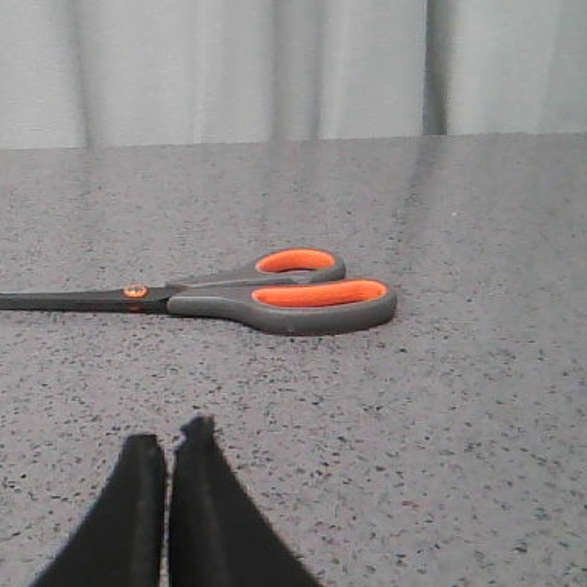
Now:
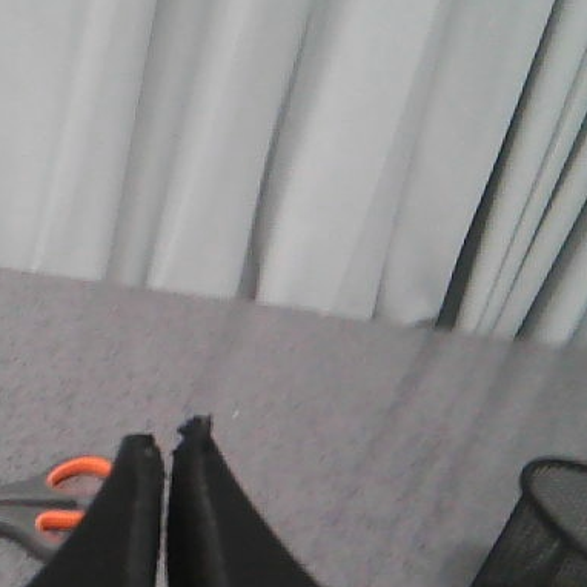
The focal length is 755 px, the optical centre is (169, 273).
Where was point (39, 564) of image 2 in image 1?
[264, 337]
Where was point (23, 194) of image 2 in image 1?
[172, 60]
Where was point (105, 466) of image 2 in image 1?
[316, 257]
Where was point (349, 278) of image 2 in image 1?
[557, 84]
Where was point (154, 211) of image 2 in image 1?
[313, 52]
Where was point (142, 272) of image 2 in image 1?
[312, 127]
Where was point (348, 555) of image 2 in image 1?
out of view
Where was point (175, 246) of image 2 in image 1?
[344, 85]
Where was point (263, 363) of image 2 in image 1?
[474, 175]
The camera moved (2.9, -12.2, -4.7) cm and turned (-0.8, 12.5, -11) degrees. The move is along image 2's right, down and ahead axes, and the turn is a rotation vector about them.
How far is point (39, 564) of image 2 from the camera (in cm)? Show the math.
Match in image 1: (264, 337)
Lens distortion: small
With the camera's turn undone = (264, 337) rotated by (0.8, -12.5, 11) degrees = (87, 327)
Shift in y = 327 - 564 = -237 px
Pixels from centre = 327 - 273 = 54 px
Depth = (focal length · move down - pixels from centre · move ahead) / shift = (755 · (-12.2) - 54 · (-4.7)) / (-237) = (-9211 - (-253.8)) / (-237) = -8957.2 / (-237) = 37.8 cm
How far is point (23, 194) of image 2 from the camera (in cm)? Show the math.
Match in image 1: (172, 60)
Lens distortion: small
With the camera's turn undone = (172, 60) rotated by (0.8, -12.5, 11) degrees = (49, 33)
Shift in y = 33 - 194 = -161 px
Pixels from centre = 33 - 273 = -240 px
Depth = (focal length · move down - pixels from centre · move ahead) / shift = (755 · (-12.2) - (-240) · (-4.7)) / (-161) = (-9211 - 1128) / (-161) = -10339 / (-161) = 64.2 cm
